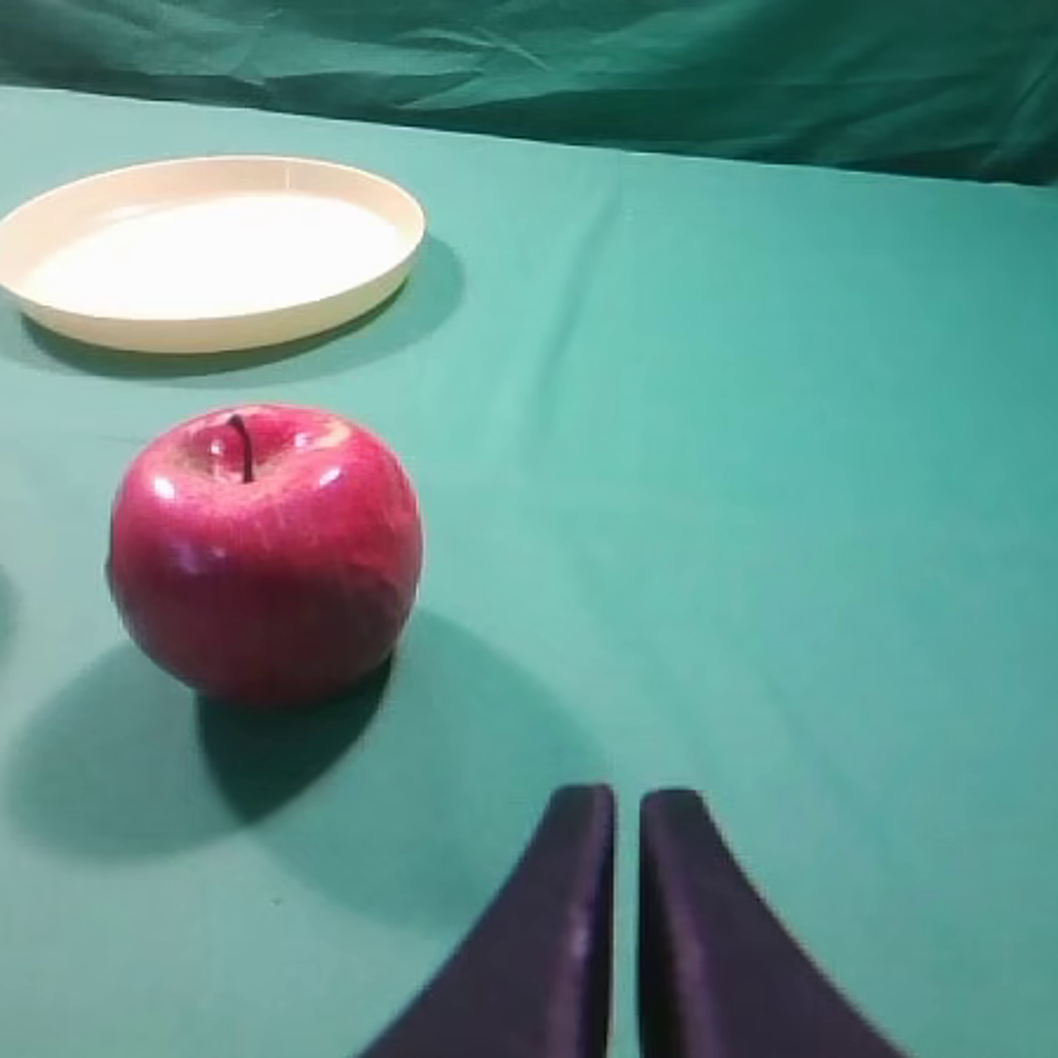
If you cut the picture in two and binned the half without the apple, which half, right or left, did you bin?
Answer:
Right.
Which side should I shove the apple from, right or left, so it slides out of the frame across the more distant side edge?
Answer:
Left.
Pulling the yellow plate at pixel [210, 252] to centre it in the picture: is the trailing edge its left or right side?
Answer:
Left.
